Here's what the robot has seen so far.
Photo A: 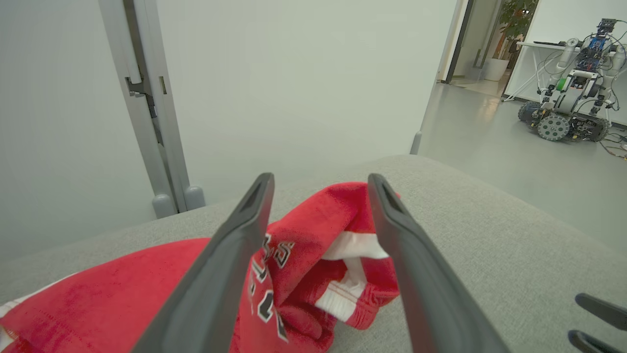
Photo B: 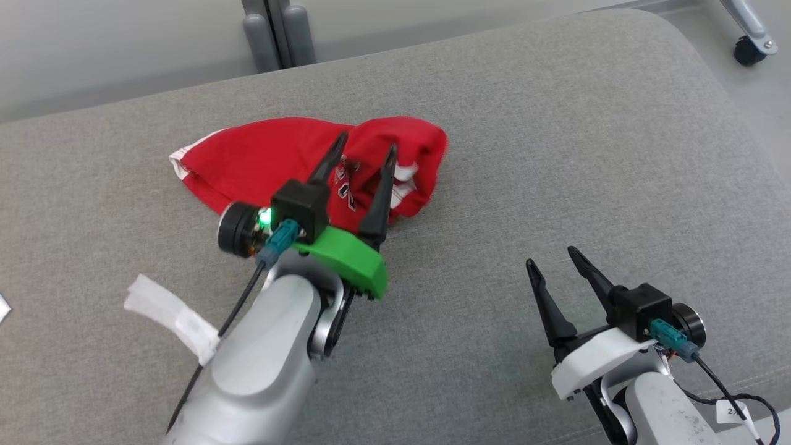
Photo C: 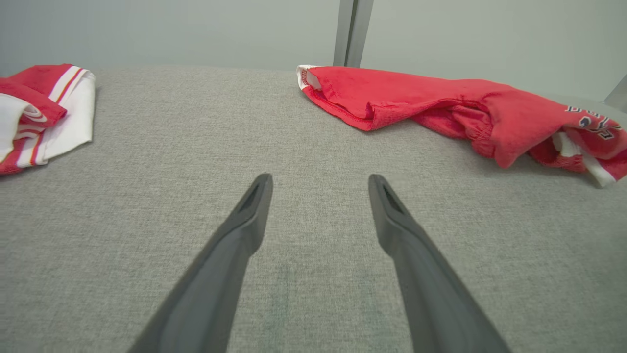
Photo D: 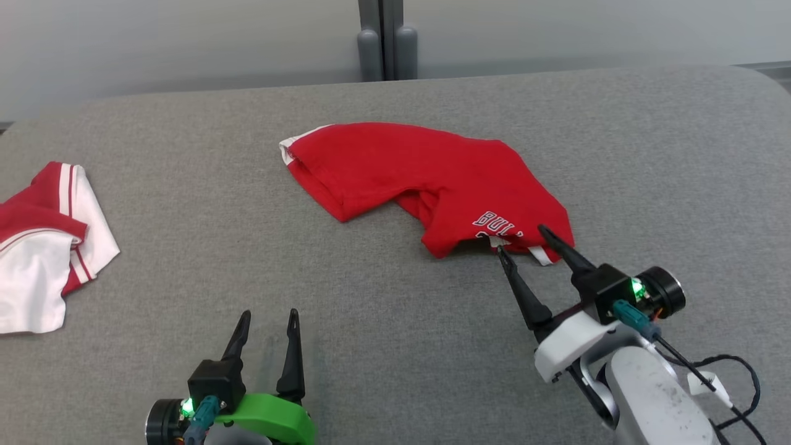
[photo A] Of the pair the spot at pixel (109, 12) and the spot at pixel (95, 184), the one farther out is the spot at pixel (95, 184).
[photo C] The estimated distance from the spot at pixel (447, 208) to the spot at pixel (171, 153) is 233 millimeters.
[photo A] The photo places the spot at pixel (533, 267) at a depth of 289 millimeters.
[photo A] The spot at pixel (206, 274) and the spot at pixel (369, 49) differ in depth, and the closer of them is the spot at pixel (206, 274).
